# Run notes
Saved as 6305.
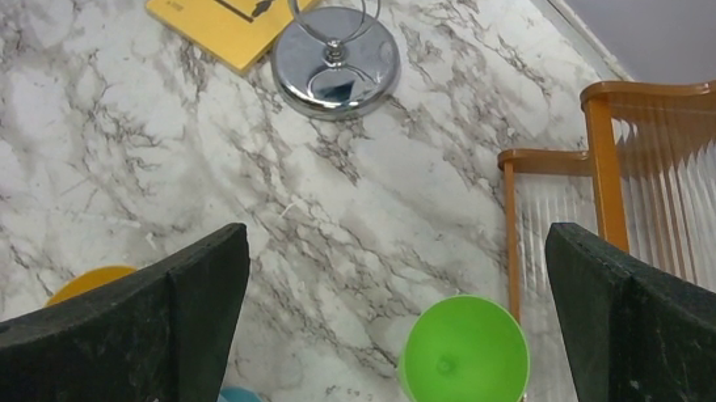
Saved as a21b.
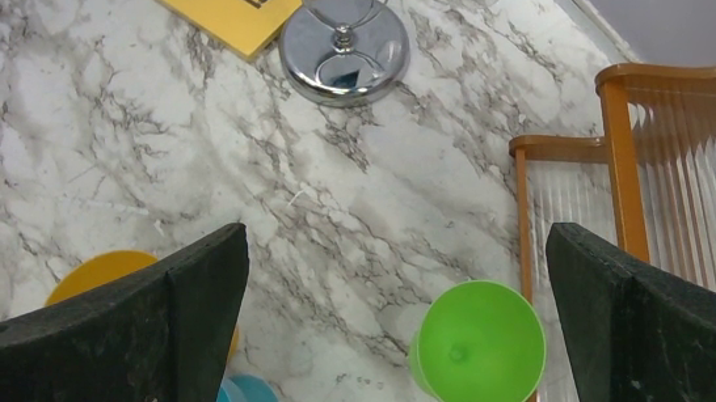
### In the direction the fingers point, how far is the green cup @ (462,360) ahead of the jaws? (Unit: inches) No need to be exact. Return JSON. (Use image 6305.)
{"answer_in": 3}

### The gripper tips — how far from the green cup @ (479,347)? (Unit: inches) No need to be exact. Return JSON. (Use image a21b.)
{"answer_in": 11}

